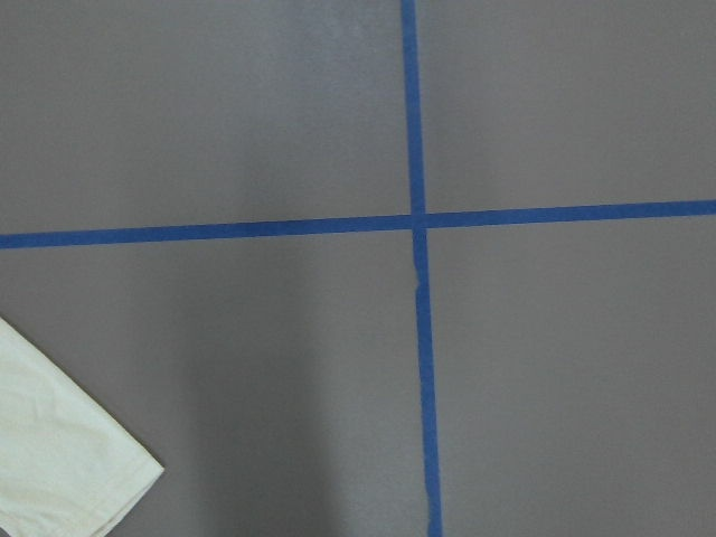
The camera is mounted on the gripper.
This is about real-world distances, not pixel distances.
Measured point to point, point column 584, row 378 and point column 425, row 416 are 11.0 cm apart.
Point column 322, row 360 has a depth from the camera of 35.0 cm.
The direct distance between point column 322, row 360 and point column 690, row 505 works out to 26.6 cm.
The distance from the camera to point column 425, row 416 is 34.9 cm.
